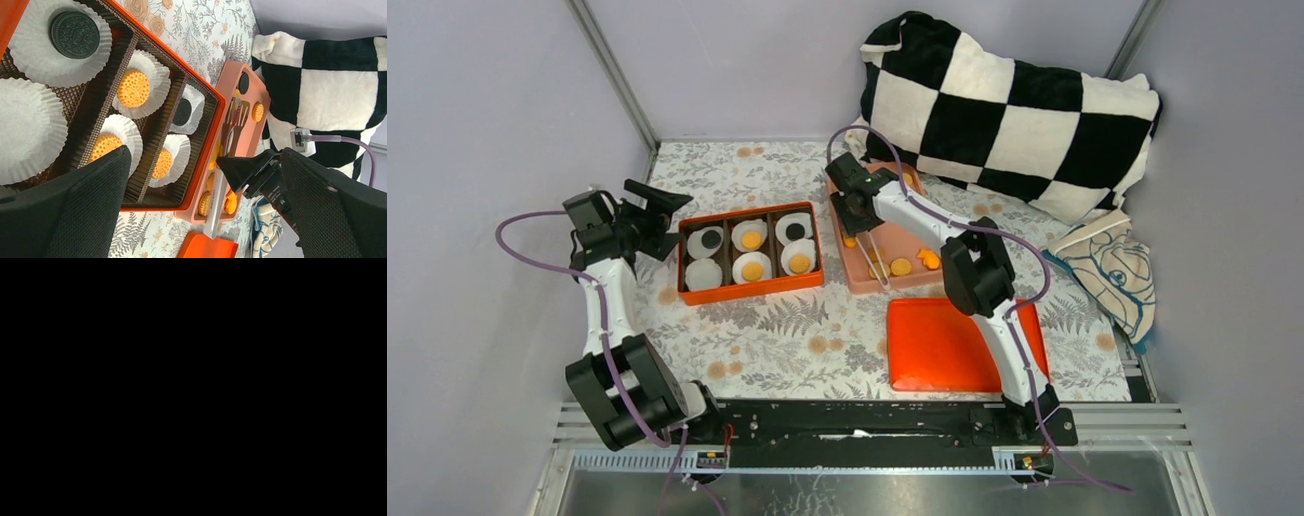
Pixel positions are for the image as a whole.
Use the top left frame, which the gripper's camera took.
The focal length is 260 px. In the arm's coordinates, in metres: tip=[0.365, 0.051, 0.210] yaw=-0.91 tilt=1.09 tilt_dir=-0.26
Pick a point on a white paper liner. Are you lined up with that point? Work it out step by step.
White paper liner: at (6, 129)
Going straight down, the gripper lands at: (51, 105)
Gap right in the picture ≈ -0.034 m
Gap up in the picture ≈ -0.016 m
Picture right, in the arm's axes = (cos(yaw), sin(yaw)) = (cos(-0.91), sin(-0.91)) = (0.614, -0.790)
Picture up, in the arm's axes = (-sin(yaw), cos(yaw)) = (0.790, 0.614)
Move = gap right × picture right + gap up × picture up = -0.034 × (0.614, -0.790) + (-0.016) × (0.790, 0.614) = (-0.034, 0.017) m
Target = tip + move = (0.365, 0.051) + (-0.034, 0.017) = (0.331, 0.068) m
Length of the move = √((-0.034)² + 0.017²) = 0.038 m
Lined up (within 0.02 m)? 0.038 ≥ 0.02, so no
